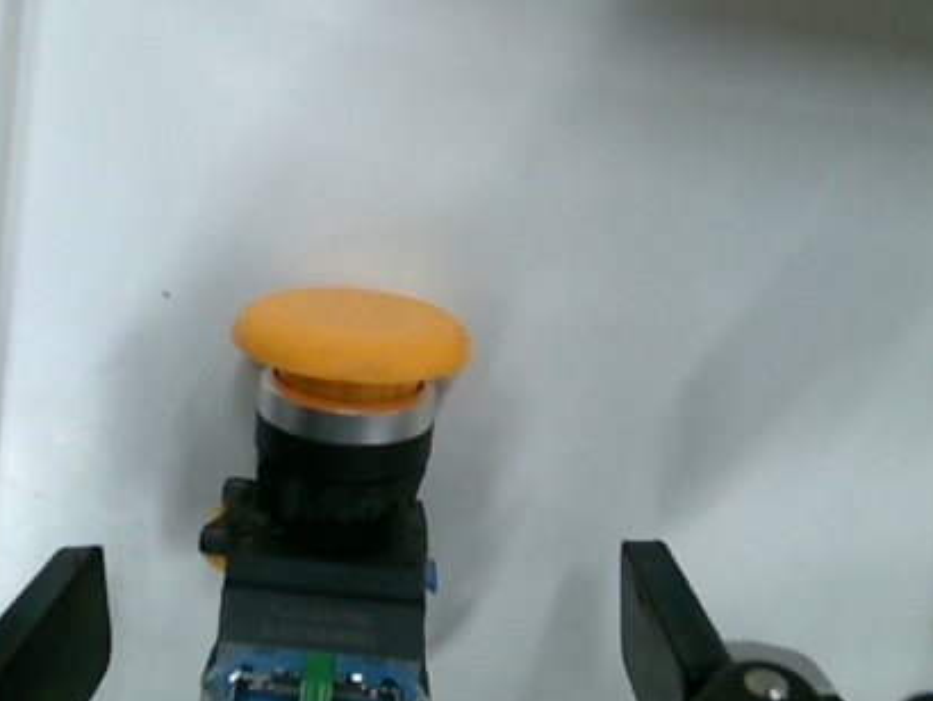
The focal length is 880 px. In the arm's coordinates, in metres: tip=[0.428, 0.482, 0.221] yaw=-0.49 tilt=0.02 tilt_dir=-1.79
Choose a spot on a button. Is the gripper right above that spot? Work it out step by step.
Button: pixel (344, 474)
Spot straight below the gripper: (363, 558)
Error right in the image ≈ -0.001 m
Error up in the image ≈ 0.022 m
Image right, in the arm's axes = (cos(yaw), sin(yaw)) = (cos(-0.49), sin(-0.49)) = (0.882, -0.471)
Image up, in the arm's axes = (-sin(yaw), cos(yaw)) = (0.471, 0.882)
Move = error right × image right + error up × image up = -0.001 × (0.882, -0.471) + 0.022 × (0.471, 0.882) = (0.009, 0.020) m
New position = tip + move = (0.428, 0.482) + (0.009, 0.020) = (0.437, 0.502) m
Length of the move = √(0.009² + 0.020²) = 0.022 m
Lined up (within 0.02 m)? 0.022 ≥ 0.02, so no
